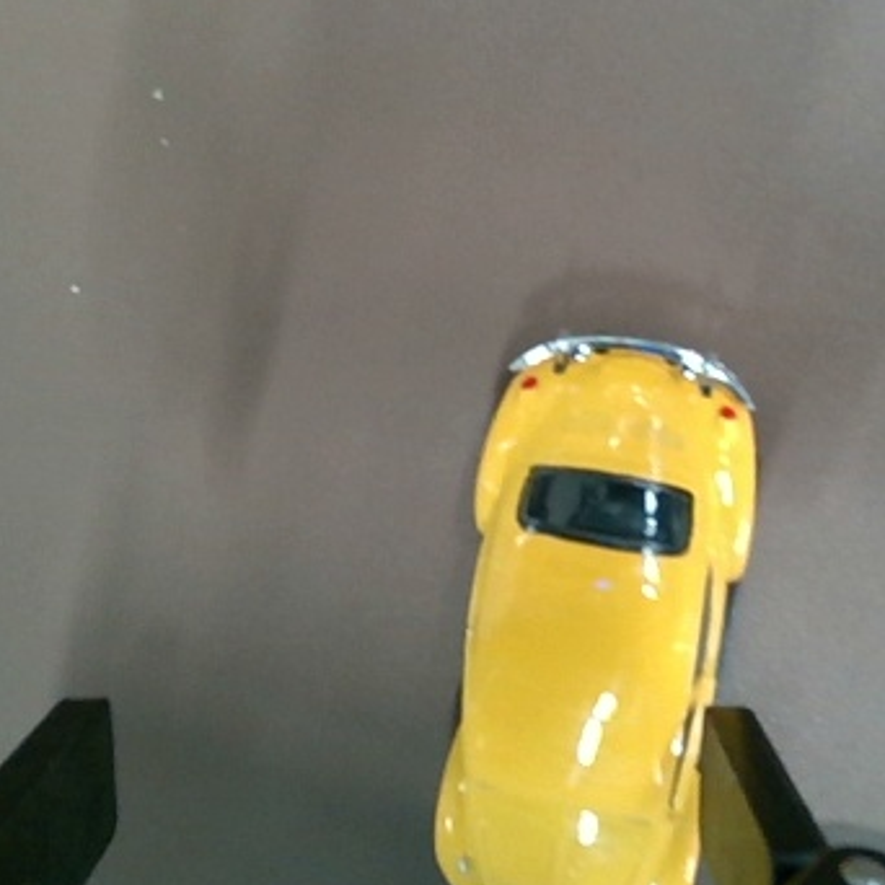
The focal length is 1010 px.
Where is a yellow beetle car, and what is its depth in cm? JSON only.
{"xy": [617, 477], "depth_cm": 15.4}
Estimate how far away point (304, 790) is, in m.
0.208
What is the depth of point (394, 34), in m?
0.176
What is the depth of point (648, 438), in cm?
15.6
